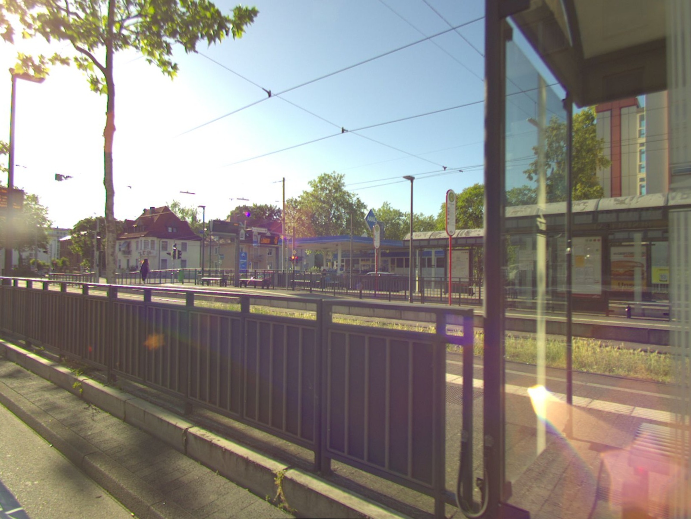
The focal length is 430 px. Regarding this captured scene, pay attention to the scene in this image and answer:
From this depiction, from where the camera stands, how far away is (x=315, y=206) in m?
68.0

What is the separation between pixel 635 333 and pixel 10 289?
11.8m

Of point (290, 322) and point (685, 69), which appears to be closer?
point (685, 69)

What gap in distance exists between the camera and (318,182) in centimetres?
7254

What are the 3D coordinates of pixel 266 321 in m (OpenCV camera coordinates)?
(-2.26, 1.72, 12.25)

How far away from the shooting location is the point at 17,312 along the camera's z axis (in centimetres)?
620

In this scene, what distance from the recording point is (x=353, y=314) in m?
14.2

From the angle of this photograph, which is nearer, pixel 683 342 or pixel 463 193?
pixel 683 342

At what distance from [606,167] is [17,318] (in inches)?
1748

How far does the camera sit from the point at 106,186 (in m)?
5.09

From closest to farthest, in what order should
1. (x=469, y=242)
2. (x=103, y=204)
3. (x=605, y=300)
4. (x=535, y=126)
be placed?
(x=535, y=126)
(x=103, y=204)
(x=605, y=300)
(x=469, y=242)

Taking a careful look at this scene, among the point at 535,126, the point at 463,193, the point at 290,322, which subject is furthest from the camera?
the point at 463,193

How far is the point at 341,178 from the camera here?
243ft

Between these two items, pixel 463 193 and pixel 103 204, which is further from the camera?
pixel 463 193

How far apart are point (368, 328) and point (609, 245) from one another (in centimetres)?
710

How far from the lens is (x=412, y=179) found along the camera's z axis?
16.1 meters

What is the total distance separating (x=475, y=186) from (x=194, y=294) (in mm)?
30390

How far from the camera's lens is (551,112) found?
8.16ft

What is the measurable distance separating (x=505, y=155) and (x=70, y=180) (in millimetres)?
21453

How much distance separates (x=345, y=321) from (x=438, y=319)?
2.65m

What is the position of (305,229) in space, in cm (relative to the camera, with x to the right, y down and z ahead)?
(-644, -469, 6809)

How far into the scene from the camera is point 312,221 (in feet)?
227

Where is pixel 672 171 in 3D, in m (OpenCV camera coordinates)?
(23.41, -6.09, 32.28)
